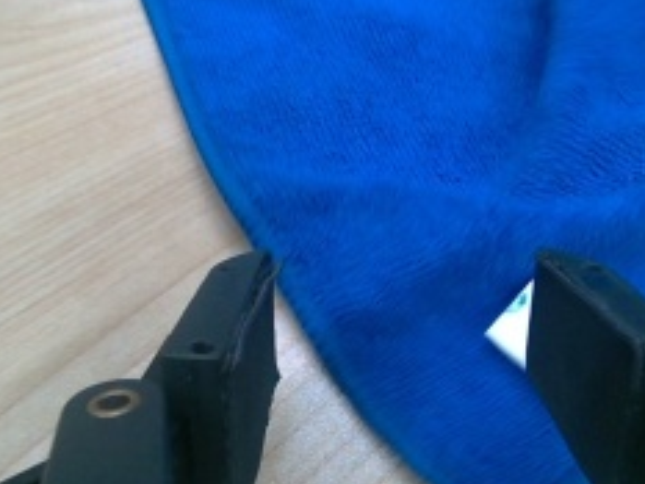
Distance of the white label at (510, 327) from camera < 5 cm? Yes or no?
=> no
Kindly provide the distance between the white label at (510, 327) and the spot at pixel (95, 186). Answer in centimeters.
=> 10.9 cm
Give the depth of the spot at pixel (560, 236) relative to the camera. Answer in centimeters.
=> 14.4 cm
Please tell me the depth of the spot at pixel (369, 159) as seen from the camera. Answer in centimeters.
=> 16.2 cm
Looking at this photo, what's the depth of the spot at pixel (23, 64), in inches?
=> 7.1 in
